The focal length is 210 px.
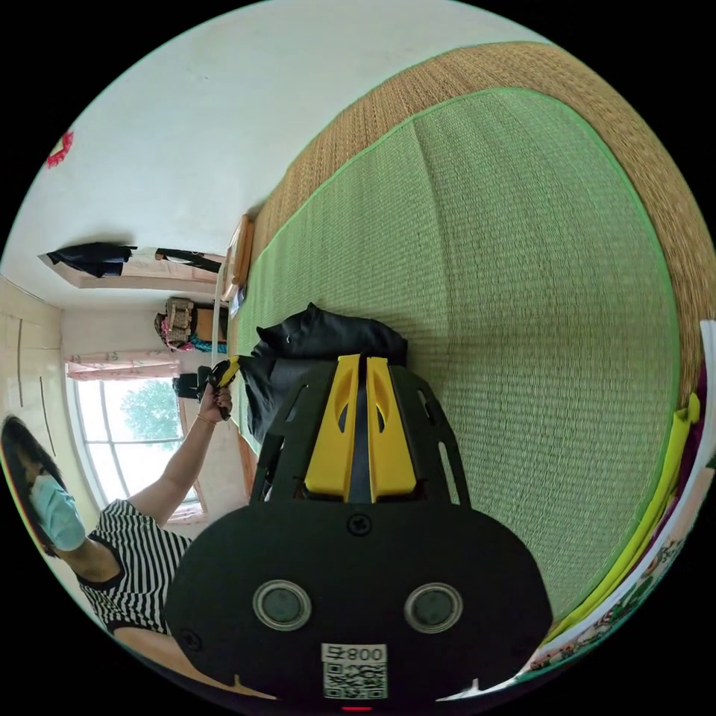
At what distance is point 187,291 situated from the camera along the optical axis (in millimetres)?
2383

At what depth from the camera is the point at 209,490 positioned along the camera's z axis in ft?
11.633

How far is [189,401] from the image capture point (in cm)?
338.1

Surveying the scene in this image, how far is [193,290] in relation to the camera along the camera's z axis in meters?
2.444

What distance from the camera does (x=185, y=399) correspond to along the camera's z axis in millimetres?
3329

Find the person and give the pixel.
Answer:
(127, 552)

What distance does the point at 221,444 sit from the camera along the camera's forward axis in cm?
382.8

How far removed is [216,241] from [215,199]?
0.573 meters

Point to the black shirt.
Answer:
[321,339]

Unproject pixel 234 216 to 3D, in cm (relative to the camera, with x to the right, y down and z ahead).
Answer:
(-91.7, -104.7, 112.8)

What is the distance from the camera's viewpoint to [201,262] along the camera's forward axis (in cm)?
154.5

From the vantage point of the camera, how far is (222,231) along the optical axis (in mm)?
1269

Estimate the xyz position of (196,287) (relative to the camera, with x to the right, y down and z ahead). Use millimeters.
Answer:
(-2491, -1137, 2467)
